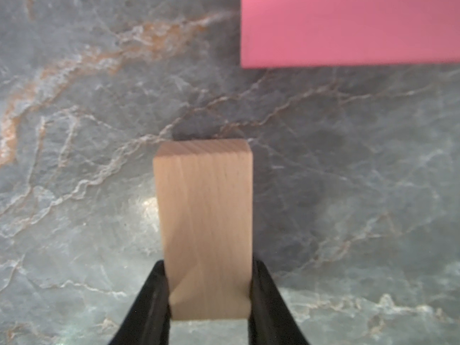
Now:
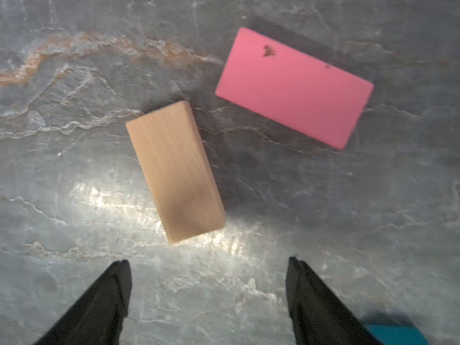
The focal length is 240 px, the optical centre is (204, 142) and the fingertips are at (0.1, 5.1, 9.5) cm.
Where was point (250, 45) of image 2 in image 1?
out of view
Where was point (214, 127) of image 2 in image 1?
[257, 114]
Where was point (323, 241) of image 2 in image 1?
out of view
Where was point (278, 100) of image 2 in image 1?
[357, 28]
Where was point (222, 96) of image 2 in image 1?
[253, 65]
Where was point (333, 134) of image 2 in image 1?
out of view
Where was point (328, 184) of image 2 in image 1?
out of view
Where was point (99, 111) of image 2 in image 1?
[103, 157]
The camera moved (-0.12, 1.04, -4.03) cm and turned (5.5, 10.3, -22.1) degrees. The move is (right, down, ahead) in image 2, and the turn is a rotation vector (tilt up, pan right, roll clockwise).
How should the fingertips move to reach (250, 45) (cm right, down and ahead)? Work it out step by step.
In image 1: out of view, so can't triangulate
Depth by eye ≈ 10.1 cm
Right of the camera ≈ 1.9 cm
Down from the camera ≈ -3.8 cm
Offset = (right, down, depth) - fingertips = (1.9, -3.8, 10.1) - (0.1, 5.1, 9.5) = (1.8, -8.9, 0.6) cm
Between the fingers? no
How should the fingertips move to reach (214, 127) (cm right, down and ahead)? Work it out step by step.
In image 1: (257, 114)
Lens distortion: small
Without the rotation = (257, 114) rotated by (-5.5, -10.3, 22.1) degrees = (216, 150)
Parallax in y = 150 - 127 = 23 px
Pixels from centre = 150 - 142 = 8 px
Depth = (focal length × move down - pixels from centre × move ahead) / parallax = (240 × 1.04 - 8 × (-4.03)) / 23 = (249.6 - (-32.24)) / 23 = 281.84 / 23 = 12.3 cm
Right of the camera = (x - centre x) × depth / focal length = (214 - 204) × 12.3 / 240 = 0.5 cm
Down from the camera = (y - centre y) × depth / focal length = (127 - 142) × 12.3 / 240 = -0.8 cm
Offset = (right, down, depth) - fingertips = (0.5, -0.8, 12.3) - (0.1, 5.1, 9.5) = (0.4, -5.9, 2.8) cm
Between the fingers? no
